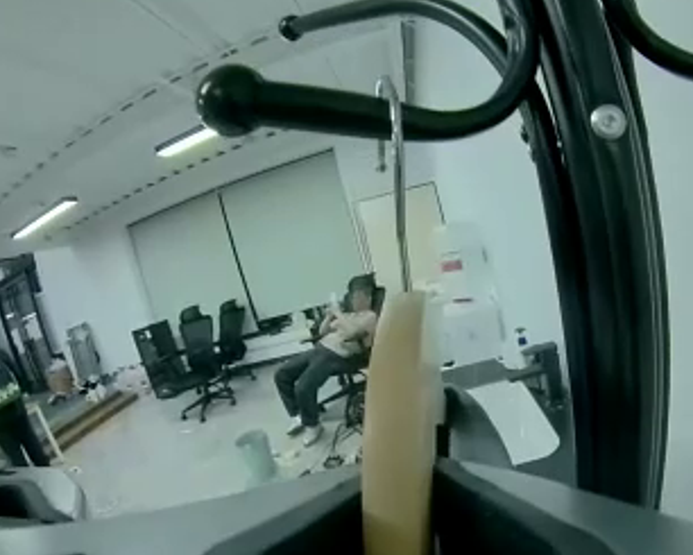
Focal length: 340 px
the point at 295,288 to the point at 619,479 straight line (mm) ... 4530
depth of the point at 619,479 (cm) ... 12
